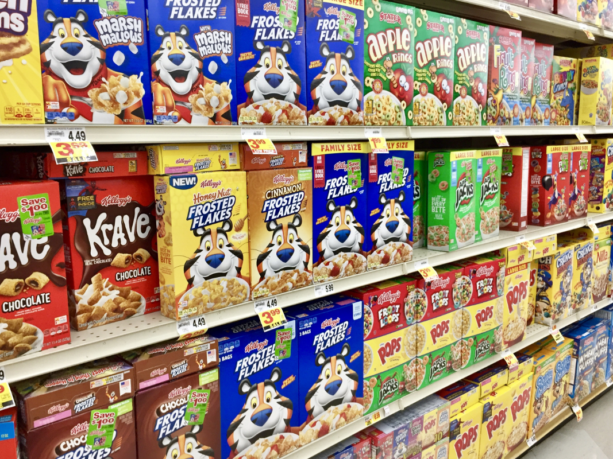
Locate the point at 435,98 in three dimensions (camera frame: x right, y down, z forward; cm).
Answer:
(50, -51, 191)

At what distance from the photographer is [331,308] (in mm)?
1642

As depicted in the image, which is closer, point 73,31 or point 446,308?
point 73,31

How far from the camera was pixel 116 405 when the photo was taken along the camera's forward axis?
1.17m

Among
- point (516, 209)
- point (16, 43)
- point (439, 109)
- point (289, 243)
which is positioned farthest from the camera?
point (516, 209)

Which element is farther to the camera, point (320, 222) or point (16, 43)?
point (320, 222)

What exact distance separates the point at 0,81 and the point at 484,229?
6.25 feet

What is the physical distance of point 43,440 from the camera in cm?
107

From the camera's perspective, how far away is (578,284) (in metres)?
2.81

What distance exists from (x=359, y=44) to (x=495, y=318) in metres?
1.42

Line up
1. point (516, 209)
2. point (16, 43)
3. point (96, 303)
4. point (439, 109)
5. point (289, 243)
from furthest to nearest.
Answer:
point (516, 209) → point (439, 109) → point (289, 243) → point (96, 303) → point (16, 43)

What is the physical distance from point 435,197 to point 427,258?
278 millimetres

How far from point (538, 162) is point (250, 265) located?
5.87 feet

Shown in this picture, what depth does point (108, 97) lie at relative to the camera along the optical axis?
114cm

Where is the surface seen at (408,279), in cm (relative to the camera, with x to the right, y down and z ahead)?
(41, 20, 195)

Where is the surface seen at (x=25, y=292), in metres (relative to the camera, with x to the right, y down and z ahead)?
(-0.61, 0.14, 1.06)

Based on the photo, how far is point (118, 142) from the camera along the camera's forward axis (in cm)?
113

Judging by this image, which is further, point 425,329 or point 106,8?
point 425,329

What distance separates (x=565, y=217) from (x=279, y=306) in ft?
6.35

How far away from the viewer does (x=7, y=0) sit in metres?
0.98

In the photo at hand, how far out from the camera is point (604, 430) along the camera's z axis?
9.62 ft

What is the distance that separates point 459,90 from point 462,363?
1.18m

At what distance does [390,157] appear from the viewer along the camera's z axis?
5.80ft
